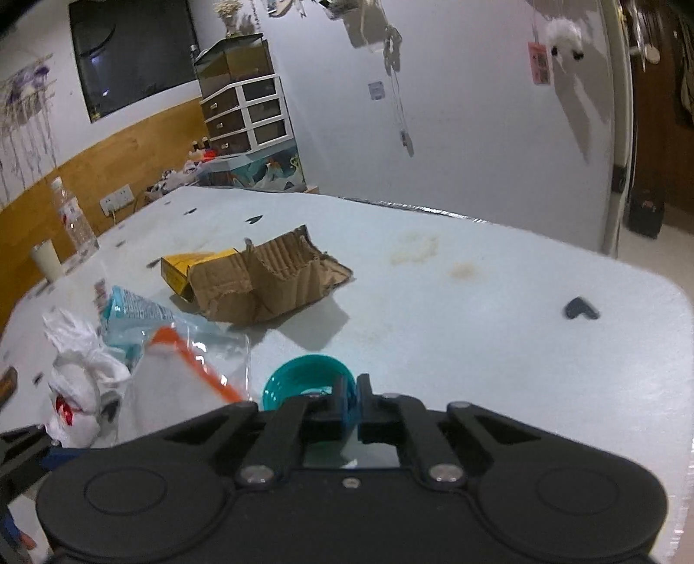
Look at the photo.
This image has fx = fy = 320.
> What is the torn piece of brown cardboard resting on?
The torn brown cardboard is resting on the white table.
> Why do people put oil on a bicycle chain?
Oil reduces friction and wear and helps keep the chain from rusting.
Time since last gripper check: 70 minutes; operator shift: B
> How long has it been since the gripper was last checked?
70 minutes
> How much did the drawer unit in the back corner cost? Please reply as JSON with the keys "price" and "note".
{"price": null, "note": "The photo doesn't show what the drawer unit cost."}
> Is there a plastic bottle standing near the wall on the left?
Yes, a clear plastic bottle stands near the wall on the left.
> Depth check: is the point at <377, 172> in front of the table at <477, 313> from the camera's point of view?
no
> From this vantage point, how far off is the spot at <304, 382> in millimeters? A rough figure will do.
147
